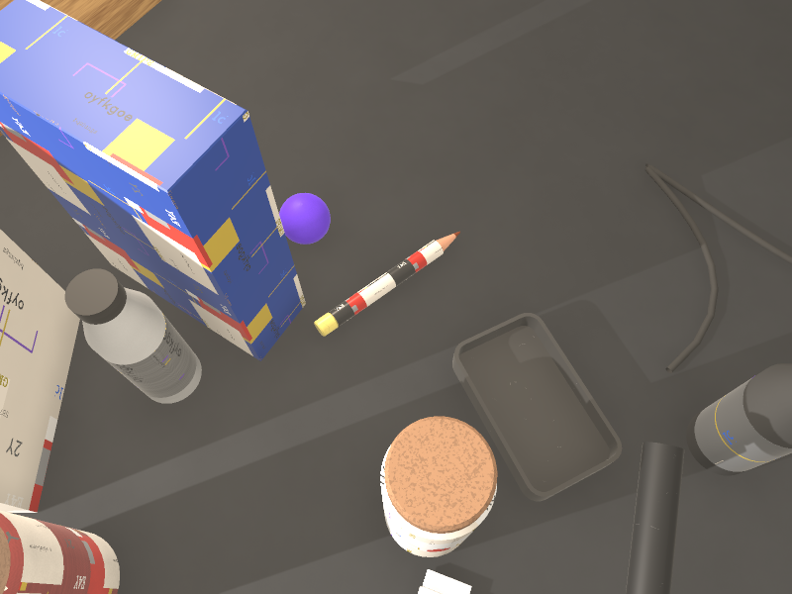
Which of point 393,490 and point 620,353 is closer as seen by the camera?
point 393,490

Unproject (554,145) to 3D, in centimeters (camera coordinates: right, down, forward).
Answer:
(14.8, -14.2, 59.4)

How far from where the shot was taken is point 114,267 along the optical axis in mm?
538

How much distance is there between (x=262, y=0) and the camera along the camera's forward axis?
681mm

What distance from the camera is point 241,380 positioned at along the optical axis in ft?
1.620

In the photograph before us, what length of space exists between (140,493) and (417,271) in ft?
0.880

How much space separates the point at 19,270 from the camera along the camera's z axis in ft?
1.420

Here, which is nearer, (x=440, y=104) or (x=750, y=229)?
(x=750, y=229)

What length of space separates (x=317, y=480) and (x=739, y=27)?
61.8cm

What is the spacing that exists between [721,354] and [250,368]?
37.0 cm

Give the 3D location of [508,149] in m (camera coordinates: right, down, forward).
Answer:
(0.104, -0.137, 0.592)

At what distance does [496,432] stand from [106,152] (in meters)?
0.306

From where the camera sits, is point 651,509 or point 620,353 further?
point 620,353

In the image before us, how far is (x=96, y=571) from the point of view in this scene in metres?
0.394

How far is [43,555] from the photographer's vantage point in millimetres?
337

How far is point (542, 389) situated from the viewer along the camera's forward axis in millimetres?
487

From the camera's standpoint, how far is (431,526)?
0.308m
